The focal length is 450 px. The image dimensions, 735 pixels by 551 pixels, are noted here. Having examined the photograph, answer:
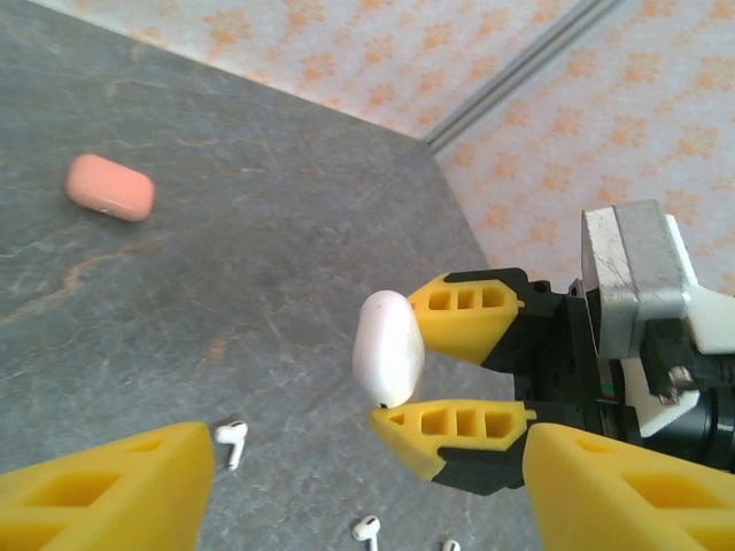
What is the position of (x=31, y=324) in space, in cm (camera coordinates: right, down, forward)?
(-20.7, 3.0, 28.0)

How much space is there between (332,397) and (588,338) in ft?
0.89

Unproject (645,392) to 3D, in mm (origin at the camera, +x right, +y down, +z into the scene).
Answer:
(107, 44, 169)

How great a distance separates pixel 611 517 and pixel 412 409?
4.89 inches

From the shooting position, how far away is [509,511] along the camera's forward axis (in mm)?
508

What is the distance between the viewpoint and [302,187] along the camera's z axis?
1.759 feet

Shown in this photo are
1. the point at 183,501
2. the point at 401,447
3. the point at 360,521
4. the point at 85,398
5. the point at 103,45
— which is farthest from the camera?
the point at 103,45

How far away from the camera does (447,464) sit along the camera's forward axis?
0.17m

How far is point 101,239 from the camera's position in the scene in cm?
33.6

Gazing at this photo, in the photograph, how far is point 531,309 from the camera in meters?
0.20

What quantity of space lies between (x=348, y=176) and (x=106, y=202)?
1.124 feet

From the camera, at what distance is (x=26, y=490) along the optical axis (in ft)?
0.20

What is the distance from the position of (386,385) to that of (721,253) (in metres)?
0.67

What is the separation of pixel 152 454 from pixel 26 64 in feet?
1.40

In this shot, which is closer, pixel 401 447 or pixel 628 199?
pixel 401 447

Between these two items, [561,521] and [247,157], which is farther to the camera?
[247,157]

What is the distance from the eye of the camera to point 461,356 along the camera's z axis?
234 mm

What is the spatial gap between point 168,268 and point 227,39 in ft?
1.07

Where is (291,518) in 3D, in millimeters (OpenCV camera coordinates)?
(-52, 179, 332)

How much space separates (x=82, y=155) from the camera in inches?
13.31

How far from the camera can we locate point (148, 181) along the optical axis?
1.202 ft

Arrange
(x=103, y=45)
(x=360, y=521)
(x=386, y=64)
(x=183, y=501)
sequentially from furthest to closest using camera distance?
(x=386, y=64), (x=103, y=45), (x=360, y=521), (x=183, y=501)
